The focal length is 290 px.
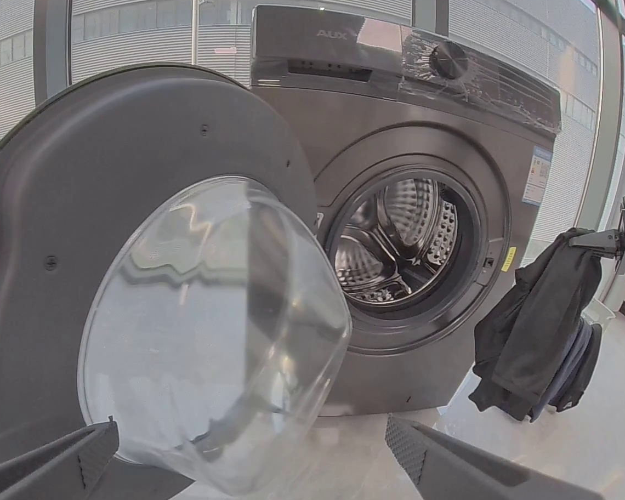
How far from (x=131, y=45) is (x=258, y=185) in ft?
3.897

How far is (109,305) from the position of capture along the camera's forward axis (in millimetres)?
136

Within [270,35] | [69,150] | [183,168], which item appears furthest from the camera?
[270,35]

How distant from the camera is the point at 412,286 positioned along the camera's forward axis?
0.818 m

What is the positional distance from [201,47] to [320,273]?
3.743 ft

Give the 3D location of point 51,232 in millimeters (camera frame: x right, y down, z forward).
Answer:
(-120, -12, 98)

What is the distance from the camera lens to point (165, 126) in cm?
14.8

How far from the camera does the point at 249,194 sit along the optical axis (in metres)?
0.229

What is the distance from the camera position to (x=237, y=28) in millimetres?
941

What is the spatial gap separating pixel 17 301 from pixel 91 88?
0.120 meters

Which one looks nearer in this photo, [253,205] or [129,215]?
[129,215]

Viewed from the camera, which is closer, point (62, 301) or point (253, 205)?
point (62, 301)

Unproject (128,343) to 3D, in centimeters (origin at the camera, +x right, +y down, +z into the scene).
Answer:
(-11.4, 5.8, 14.7)

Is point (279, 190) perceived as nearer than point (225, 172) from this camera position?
No

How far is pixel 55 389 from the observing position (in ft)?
0.348

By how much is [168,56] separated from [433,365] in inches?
54.31

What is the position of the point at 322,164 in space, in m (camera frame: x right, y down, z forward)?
(0.018, -0.130, 0.434)

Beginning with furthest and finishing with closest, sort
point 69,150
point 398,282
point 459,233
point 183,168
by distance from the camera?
point 398,282
point 459,233
point 183,168
point 69,150

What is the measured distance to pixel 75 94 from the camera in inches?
4.23

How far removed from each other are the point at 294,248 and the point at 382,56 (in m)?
0.324

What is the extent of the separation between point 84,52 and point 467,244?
4.881ft

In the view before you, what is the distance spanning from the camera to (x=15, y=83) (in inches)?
25.92

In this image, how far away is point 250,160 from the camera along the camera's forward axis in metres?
0.236
